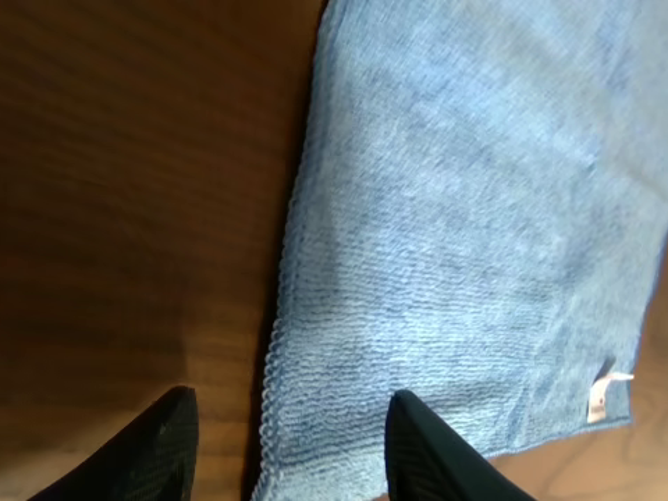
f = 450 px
Prompt: From where the fingers are now, what move reaches the blue cloth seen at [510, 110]? Give all three directions. Answer in centimeters.
Response: 7.9 centimeters right, 4.7 centimeters up, 9.4 centimeters forward.

Prompt: Estimate the left/right move needed to align the gripper with the tag. Answer in centimeters.
Response: 19.5 centimeters right.

Prompt: Tell me whether the jaws would still fall short of the tag once pushed 32 centimeters along their axis. Write 1 for yes and 0 for no.
Response: 0

